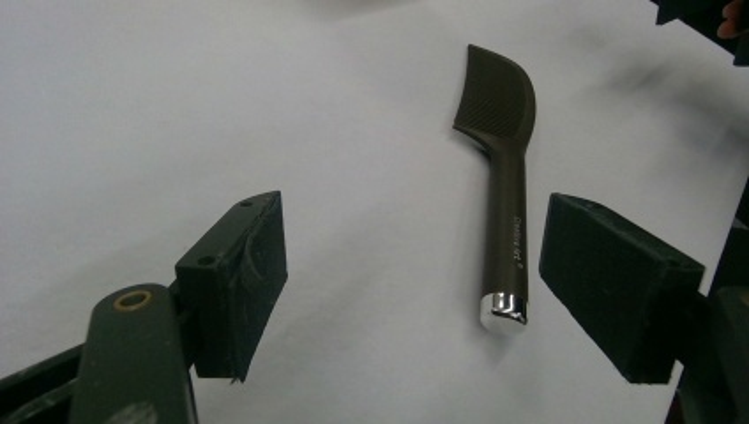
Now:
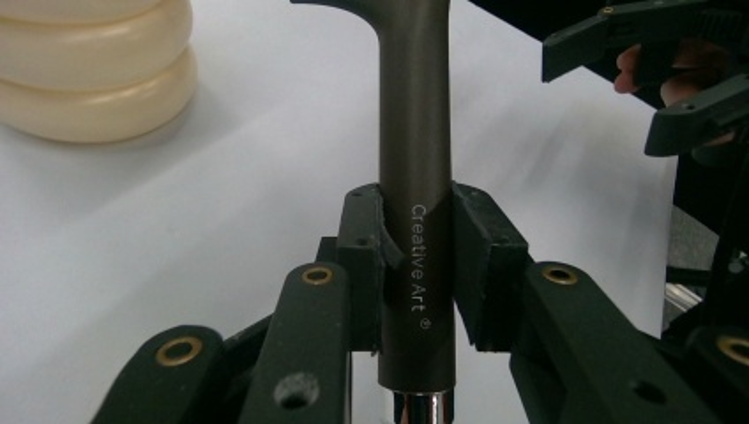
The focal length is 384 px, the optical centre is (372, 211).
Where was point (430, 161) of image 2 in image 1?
moved
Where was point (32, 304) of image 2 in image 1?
[312, 58]
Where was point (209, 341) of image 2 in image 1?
on the gripper
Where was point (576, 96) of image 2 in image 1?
[683, 45]
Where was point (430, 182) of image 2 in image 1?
moved
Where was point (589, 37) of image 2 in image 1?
out of view
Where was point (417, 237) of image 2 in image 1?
moved
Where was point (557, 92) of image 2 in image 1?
[665, 39]
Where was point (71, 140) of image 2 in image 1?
out of view
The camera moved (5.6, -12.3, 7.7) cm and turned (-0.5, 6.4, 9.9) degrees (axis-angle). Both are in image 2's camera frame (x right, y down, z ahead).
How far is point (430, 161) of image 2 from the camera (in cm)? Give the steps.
In image 1: it moved, so can't triangulate
Depth ≈ 8.5 cm
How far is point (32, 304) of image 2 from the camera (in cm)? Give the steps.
In image 1: (312, 58)
Lens distortion: small
Corrected for the turn = (312, 58) rotated by (0.5, -6.4, -9.9) degrees = (240, 67)
Disparity in y = 67 - 304 = -237 px
Pixels from centre = 67 - 211 = -144 px
Depth = (focal length * move down - pixels from centre * move ahead) / disparity = (384 * (-12.3) - (-144) * 7.7) / (-237) = (-4723.2 - (-1108.8)) / (-237) = -3614.4 / (-237) = 15.3 cm
